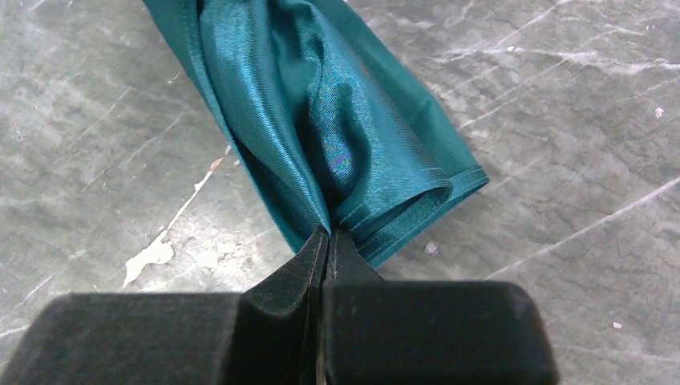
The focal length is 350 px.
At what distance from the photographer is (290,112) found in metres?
0.158

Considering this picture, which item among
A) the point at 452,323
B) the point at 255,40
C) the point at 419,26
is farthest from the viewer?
the point at 419,26

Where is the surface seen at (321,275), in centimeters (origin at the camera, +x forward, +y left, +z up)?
(9.4, 0.7, -2.3)

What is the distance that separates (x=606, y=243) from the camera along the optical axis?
0.566 feet

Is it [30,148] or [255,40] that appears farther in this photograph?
[30,148]

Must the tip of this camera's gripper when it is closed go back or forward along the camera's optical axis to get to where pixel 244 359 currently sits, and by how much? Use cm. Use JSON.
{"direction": "back", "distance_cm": 11.2}

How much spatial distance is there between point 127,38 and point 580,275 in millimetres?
272

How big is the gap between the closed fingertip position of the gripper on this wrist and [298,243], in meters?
0.023

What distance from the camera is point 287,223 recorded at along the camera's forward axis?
16.6 centimetres

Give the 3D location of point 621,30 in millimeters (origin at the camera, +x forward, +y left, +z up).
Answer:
(174, -139, 81)

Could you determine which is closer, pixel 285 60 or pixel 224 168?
pixel 285 60

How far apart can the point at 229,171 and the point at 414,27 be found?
124 mm

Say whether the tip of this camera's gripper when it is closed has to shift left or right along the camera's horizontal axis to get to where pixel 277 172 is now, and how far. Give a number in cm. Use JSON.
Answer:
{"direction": "left", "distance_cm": 2.4}

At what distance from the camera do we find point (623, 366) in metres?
0.171

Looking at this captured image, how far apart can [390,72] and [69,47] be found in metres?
0.181

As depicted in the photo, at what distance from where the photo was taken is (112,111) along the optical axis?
19.2 centimetres

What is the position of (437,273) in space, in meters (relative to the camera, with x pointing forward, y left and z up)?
(0.178, -0.047, -0.042)

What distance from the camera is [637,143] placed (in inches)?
6.79

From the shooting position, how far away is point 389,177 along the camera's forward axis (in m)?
0.140

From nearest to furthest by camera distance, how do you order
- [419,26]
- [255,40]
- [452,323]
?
[452,323]
[255,40]
[419,26]

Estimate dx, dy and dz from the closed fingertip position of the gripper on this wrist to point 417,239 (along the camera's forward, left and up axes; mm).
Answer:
(30, -42, -6)

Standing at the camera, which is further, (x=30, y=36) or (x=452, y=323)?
(x=30, y=36)

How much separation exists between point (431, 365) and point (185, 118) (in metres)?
0.193

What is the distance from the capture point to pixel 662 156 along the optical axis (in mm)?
171

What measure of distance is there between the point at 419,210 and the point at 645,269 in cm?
12.0

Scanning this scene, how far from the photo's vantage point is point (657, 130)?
17.2 cm

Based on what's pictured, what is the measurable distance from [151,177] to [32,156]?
7.2 centimetres
